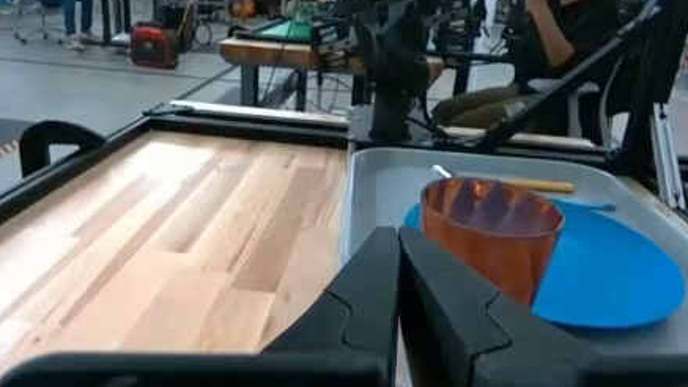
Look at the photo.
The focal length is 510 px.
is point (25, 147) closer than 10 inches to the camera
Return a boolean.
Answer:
False
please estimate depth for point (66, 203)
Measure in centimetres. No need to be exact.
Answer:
About 55 centimetres.
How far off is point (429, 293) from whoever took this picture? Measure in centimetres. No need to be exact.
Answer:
About 8 centimetres.
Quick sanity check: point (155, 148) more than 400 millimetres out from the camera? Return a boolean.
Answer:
True
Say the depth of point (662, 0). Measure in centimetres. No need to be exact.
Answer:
About 65 centimetres.
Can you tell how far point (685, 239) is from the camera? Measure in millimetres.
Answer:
About 516 millimetres.
